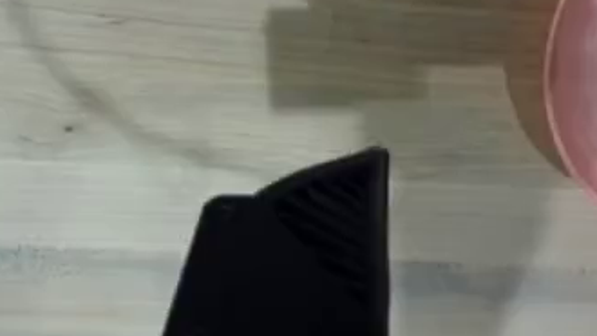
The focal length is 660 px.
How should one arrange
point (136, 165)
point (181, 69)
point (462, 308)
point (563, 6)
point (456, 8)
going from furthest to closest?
point (462, 308), point (136, 165), point (181, 69), point (456, 8), point (563, 6)

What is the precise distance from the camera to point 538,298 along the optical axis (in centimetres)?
32.7

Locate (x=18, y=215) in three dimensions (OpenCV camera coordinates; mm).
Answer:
(-127, 21, 325)

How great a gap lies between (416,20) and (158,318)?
19.9cm

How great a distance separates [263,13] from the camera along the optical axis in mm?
270

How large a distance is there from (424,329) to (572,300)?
78 mm

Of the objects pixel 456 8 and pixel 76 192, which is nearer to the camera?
pixel 456 8

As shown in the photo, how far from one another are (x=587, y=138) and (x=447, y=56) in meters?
0.073

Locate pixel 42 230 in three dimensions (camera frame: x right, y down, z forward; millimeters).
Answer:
(-117, 28, 328)

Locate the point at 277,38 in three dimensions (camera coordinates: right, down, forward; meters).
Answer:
(-0.008, -0.054, 0.275)

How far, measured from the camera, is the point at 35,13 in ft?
0.914

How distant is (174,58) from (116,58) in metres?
0.024

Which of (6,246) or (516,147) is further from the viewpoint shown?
(6,246)

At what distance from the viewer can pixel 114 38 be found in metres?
0.281

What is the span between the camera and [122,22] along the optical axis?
27.7 cm

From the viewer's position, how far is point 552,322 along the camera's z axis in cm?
33.4

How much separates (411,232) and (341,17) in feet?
0.361

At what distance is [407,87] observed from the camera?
0.919ft

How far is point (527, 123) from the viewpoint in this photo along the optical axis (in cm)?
28.3

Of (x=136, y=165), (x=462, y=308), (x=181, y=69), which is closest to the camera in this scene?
(x=181, y=69)

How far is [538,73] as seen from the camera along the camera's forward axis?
10.71 inches

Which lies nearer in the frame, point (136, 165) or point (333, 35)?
point (333, 35)

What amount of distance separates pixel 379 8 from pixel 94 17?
4.53 inches
